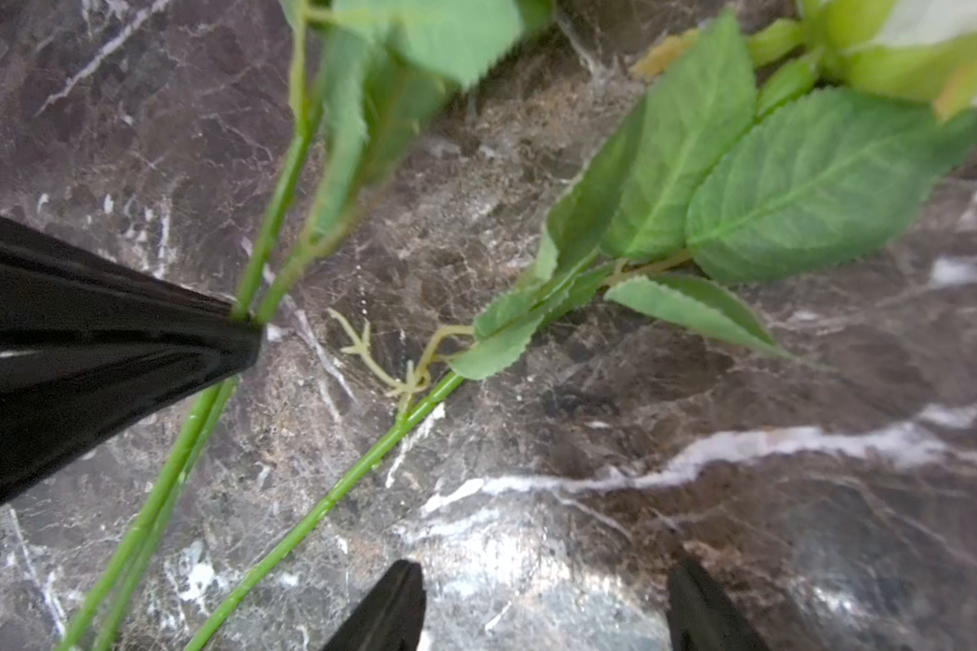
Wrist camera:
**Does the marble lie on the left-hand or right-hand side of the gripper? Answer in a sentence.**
In the photo, the marble is found to the right of the gripper.

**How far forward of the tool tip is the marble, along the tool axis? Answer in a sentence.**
In the gripper's forward direction, the gap from the tips to the marble measures 1.4cm.

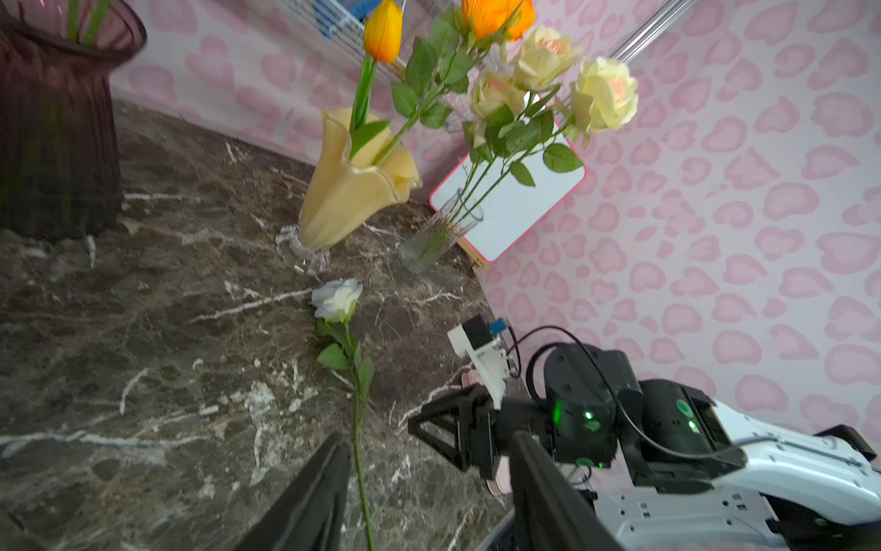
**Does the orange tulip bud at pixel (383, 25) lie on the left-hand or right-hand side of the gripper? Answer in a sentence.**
In the photo, the orange tulip bud at pixel (383, 25) is found to the left of the gripper.

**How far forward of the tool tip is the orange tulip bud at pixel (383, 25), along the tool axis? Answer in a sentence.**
In the gripper's forward direction, the gap from the tips to the orange tulip bud at pixel (383, 25) measures 27.6cm.

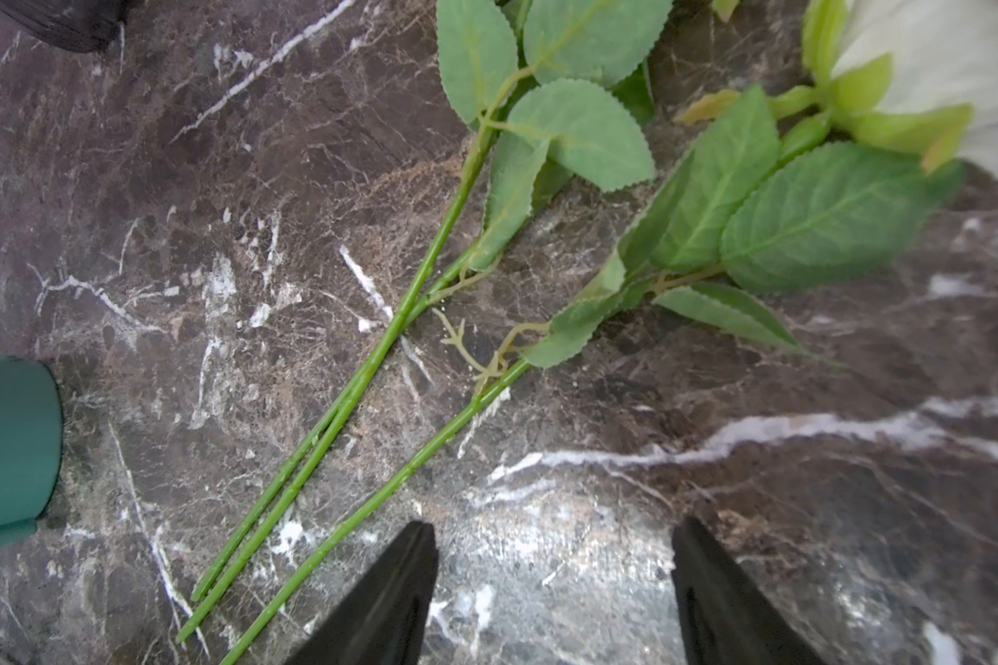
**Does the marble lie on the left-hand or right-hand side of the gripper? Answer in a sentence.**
In the photo, the marble is found to the left of the gripper.

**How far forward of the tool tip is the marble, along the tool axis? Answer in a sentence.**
In the gripper's forward direction, the gap from the tips to the marble measures 19.4cm.

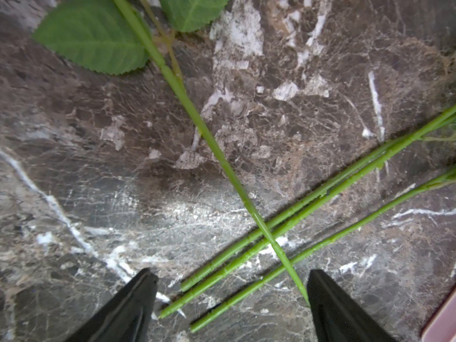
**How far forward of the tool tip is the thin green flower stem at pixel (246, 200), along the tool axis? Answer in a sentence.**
In the gripper's forward direction, the gap from the tips to the thin green flower stem at pixel (246, 200) measures 4.2cm.

